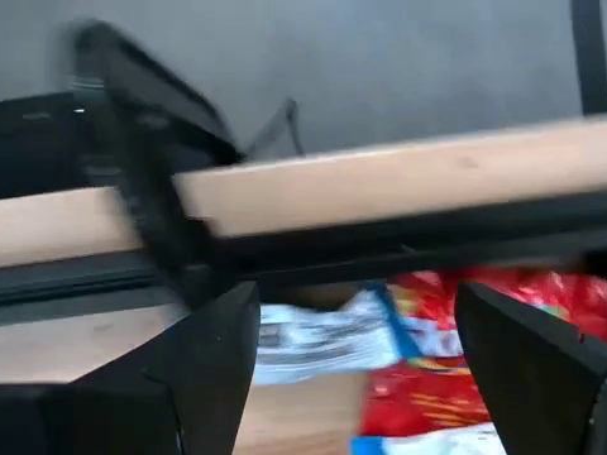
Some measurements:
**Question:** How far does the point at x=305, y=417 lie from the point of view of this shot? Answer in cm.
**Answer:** 15.9

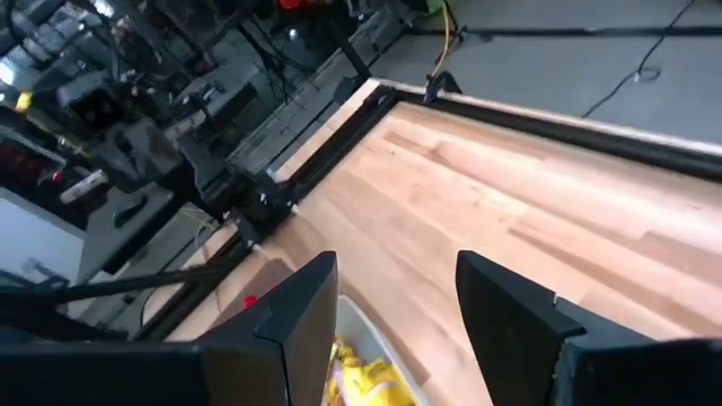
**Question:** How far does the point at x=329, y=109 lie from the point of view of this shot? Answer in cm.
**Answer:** 307.3

